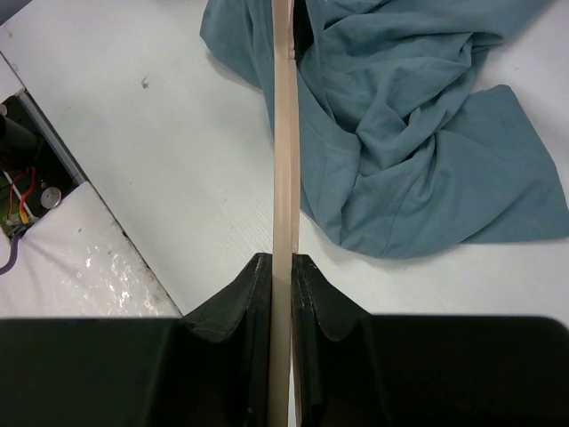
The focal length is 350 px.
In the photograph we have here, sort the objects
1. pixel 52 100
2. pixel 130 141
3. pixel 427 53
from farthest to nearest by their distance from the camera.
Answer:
pixel 52 100
pixel 130 141
pixel 427 53

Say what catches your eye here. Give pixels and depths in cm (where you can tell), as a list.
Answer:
- t-shirt (409, 116): 37.7 cm
- hanger (283, 133)

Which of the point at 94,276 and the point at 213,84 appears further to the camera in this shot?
the point at 213,84

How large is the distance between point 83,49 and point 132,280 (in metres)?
0.369

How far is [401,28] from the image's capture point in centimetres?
41.3

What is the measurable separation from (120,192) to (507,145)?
46.0 centimetres

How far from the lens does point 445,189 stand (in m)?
0.357

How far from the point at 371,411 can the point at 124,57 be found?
58.7 centimetres

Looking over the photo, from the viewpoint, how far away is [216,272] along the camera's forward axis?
1.324 feet

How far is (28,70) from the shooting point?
1.752 ft

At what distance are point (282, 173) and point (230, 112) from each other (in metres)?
0.353

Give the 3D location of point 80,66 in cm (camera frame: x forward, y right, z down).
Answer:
(51.9, -30.1, -21.8)

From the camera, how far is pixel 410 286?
0.365m

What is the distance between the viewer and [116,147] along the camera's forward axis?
47.1 centimetres

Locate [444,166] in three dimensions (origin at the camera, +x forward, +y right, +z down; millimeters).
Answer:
(357, 166, -46)

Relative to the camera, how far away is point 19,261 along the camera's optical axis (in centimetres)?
44.9

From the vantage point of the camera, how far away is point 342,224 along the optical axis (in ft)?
1.224

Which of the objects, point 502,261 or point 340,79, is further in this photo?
point 340,79
